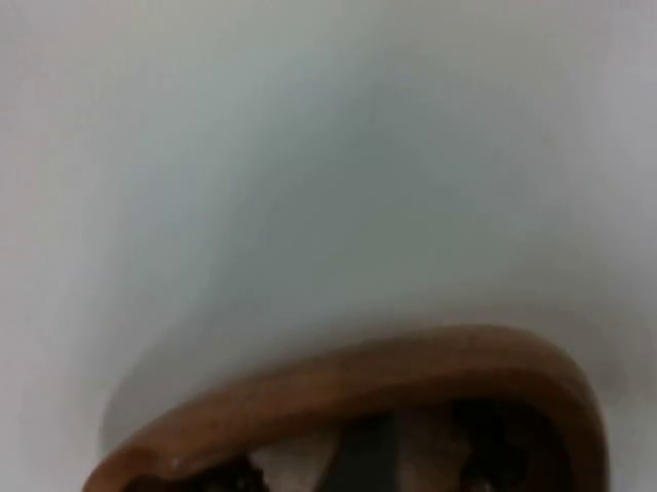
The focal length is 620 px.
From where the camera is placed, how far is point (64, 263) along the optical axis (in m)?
0.13

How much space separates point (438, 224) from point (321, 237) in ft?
0.08

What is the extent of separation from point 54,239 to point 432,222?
0.08 m

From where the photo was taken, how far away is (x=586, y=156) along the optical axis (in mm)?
134

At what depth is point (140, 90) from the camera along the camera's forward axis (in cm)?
12.5

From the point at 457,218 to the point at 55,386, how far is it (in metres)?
0.09

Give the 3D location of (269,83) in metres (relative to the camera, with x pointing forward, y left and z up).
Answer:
(0.127, 0.012, 0.037)

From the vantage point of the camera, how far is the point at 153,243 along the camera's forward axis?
13.0cm

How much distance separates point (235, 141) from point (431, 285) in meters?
0.05

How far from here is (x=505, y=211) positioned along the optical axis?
0.441 feet

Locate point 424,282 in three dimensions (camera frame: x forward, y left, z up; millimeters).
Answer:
(135, -21, -4)

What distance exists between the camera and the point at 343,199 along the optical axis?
0.13m

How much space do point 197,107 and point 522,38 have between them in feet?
0.22

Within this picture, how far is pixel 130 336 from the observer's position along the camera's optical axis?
5.21 inches

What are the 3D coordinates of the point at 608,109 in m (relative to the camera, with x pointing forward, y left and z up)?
(0.133, -0.059, 0.033)

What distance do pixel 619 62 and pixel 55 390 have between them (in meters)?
0.14

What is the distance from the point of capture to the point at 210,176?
0.423 feet

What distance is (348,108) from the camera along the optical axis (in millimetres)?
129
